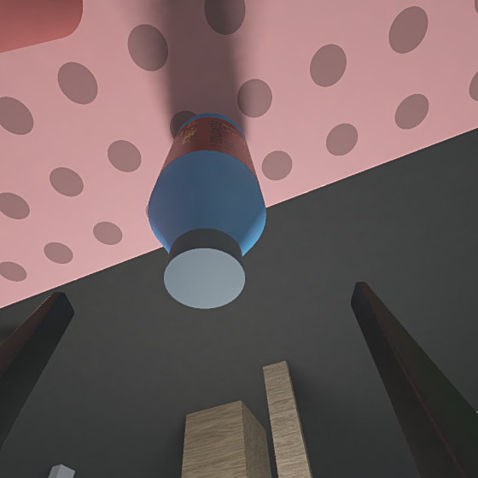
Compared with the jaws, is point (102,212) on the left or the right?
left

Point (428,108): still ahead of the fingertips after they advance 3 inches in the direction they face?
Yes.

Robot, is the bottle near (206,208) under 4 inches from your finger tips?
Yes.

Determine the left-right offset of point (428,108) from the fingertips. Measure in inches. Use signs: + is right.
+6.2

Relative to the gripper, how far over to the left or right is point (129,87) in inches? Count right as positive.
-2.6

